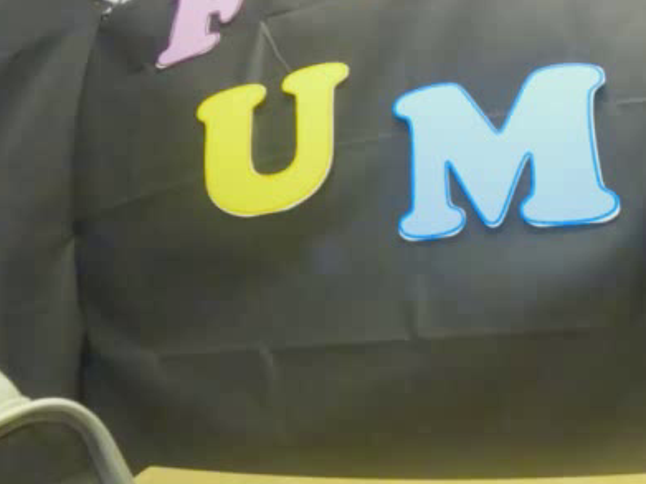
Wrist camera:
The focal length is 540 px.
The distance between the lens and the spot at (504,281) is 763 mm.
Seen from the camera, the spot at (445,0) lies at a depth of 888 mm.
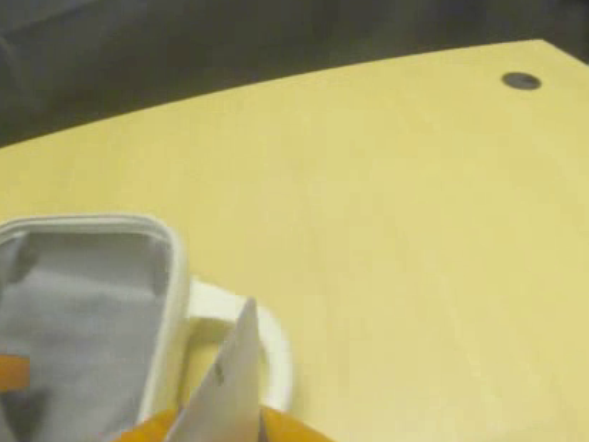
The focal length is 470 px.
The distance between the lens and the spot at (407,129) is 518 mm.
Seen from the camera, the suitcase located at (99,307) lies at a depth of 335 mm.
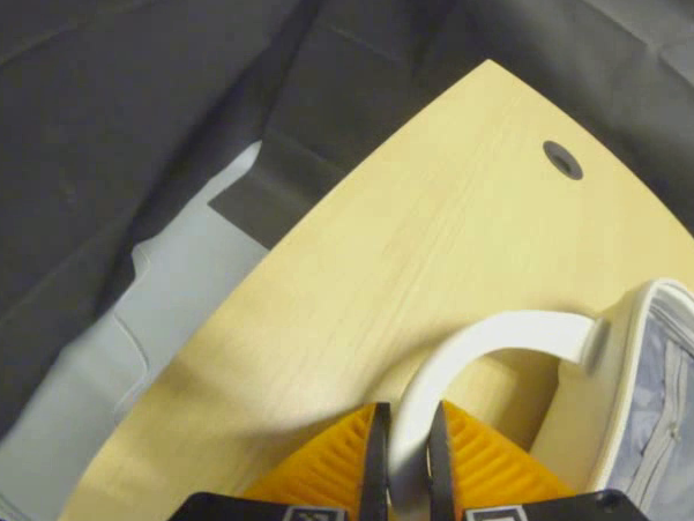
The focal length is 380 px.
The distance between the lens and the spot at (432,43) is 684 mm.
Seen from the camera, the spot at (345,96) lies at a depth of 905 mm.
